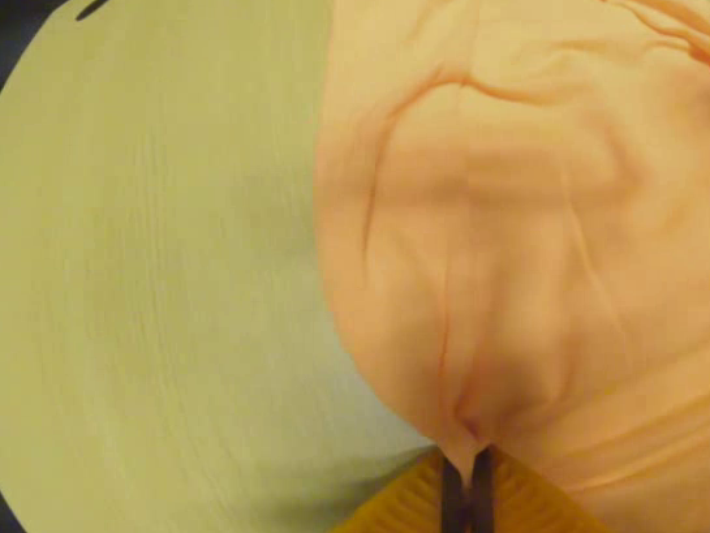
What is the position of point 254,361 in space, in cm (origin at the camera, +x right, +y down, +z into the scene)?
(-4.2, 4.2, 16.0)

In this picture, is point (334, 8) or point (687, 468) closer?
point (687, 468)

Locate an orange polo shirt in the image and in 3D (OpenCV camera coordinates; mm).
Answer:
(563, 181), at (79, -38, 144)

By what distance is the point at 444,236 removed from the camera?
0.15 m

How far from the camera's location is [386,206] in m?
0.16

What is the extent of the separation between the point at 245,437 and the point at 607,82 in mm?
238

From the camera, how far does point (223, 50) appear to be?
22.5 cm

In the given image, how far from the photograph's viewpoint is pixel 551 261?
0.14 m

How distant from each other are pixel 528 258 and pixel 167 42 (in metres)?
0.30

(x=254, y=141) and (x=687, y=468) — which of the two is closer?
(x=687, y=468)

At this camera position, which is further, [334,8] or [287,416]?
[334,8]

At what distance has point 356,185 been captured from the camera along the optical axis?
0.16 metres

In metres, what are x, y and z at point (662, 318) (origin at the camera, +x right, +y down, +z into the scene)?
(0.109, 0.022, 0.119)

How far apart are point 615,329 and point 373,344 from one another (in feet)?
0.29

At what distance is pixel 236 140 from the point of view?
0.640ft

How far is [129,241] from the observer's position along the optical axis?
194 mm

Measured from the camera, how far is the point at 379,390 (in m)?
0.14

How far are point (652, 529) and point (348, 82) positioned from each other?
10.23 inches

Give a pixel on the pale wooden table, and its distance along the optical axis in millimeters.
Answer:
(146, 246), 190 millimeters
